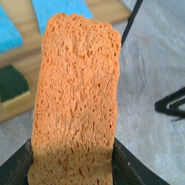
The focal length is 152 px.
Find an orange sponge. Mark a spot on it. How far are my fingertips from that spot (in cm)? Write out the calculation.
Where the fingertips would meet: at (72, 145), depth ≈ 9.6 cm
Orange sponge: at (76, 96), depth ≈ 8.1 cm
Forward = object depth − fingertip depth = 8.1 − 9.6 = -1.5 cm
Right of the fingertips ≈ 0.2 cm
Down from the fingertips ≈ -3.1 cm
Distance = √(forward² + right² + down²) = √((-1.5)² + 0.2² + (-3.1)²) = 3.4 cm
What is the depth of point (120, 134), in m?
0.33
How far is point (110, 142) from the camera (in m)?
0.08
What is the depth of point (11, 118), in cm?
32.8
